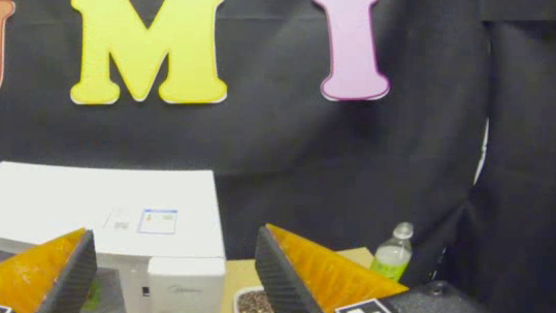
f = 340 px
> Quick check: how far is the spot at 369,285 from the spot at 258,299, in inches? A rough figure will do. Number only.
16
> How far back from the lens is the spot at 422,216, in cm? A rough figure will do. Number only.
88
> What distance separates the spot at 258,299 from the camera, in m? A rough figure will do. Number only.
0.47
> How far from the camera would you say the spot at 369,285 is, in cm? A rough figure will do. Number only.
11
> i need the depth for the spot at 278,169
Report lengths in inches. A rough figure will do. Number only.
27
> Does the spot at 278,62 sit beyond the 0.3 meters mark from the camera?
yes
